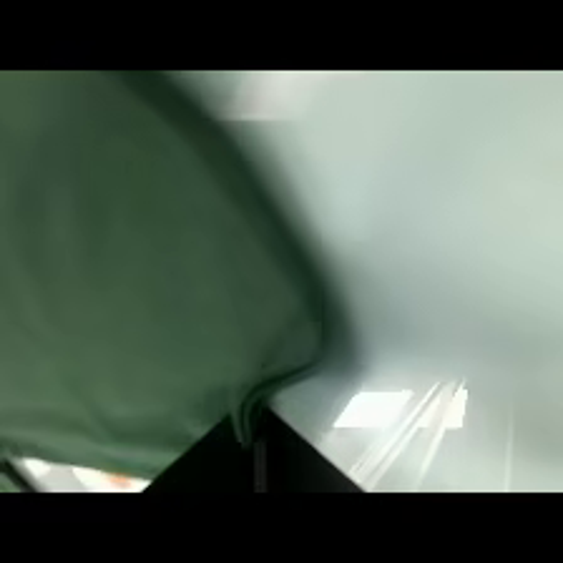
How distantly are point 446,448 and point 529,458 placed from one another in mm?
23

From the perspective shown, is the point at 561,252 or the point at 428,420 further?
the point at 428,420

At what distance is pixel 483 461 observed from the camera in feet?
0.533

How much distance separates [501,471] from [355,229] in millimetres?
80

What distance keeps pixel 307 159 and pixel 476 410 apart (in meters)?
0.080

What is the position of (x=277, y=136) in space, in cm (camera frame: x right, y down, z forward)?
(0.8, -4.4, 14.6)

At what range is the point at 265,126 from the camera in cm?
14.6

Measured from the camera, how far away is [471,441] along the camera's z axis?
0.529 feet

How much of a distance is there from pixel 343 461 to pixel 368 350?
0.183ft

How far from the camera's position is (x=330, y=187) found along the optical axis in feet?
0.472

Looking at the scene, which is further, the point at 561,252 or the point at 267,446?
the point at 267,446

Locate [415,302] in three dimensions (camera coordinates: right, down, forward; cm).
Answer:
(4.4, -0.3, 14.7)

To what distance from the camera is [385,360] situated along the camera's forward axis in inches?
6.50

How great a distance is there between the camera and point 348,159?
13.6 cm

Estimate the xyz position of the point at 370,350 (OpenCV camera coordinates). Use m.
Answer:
(0.037, 0.011, 0.167)

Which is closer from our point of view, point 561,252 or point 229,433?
point 561,252

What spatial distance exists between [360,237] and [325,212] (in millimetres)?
11

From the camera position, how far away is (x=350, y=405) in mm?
186

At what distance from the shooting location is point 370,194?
0.138 meters

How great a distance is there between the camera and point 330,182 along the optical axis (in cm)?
14.3

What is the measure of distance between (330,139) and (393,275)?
3.7cm
